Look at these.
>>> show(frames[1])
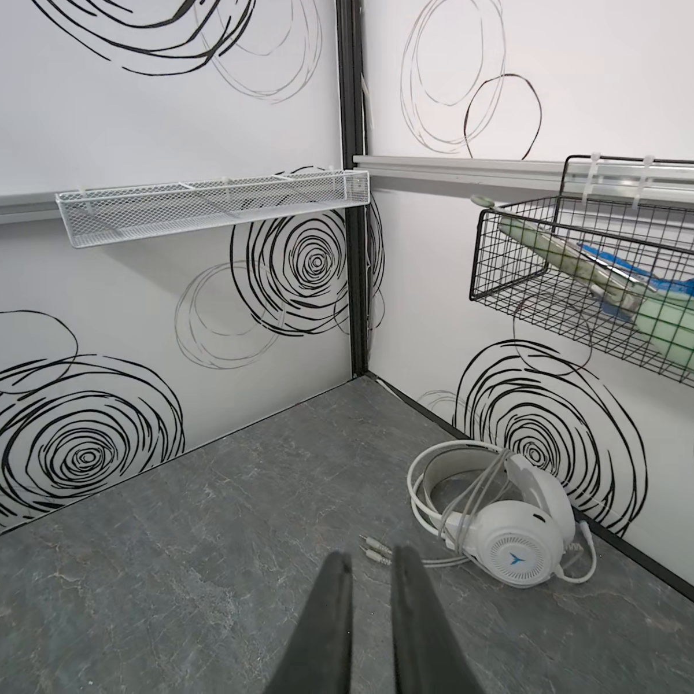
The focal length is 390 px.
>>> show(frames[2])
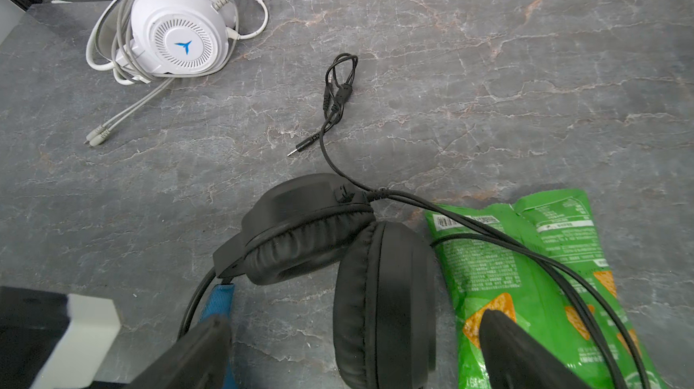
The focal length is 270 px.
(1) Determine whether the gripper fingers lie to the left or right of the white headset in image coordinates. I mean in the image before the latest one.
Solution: left
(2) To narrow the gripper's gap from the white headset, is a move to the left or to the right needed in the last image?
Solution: left
